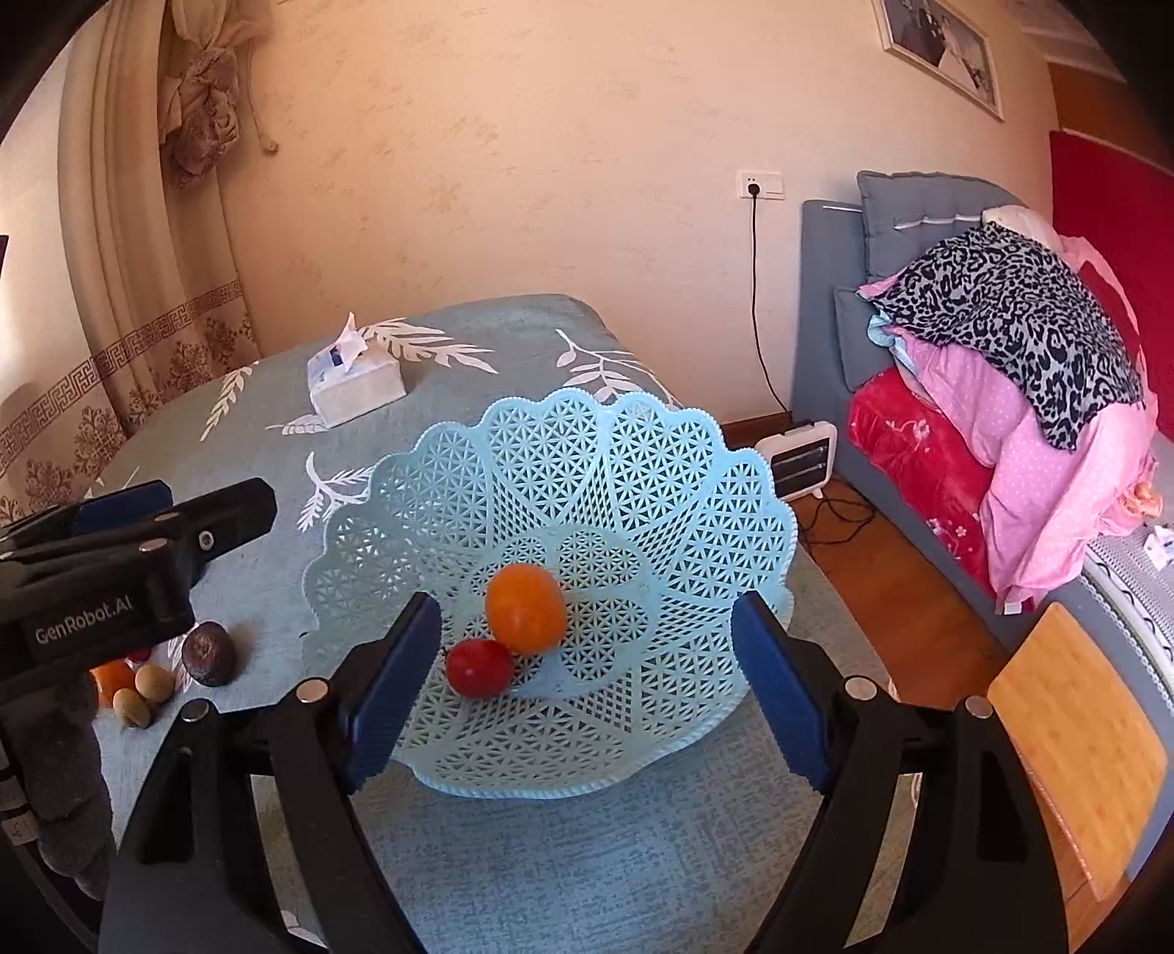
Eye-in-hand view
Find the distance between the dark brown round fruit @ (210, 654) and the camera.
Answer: The depth is 17.7cm.
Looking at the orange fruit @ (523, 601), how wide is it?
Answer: Best guess: 3.4cm.
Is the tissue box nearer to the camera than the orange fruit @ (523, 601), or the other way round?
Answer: The orange fruit.
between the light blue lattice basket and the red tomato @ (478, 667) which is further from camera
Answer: The light blue lattice basket is further.
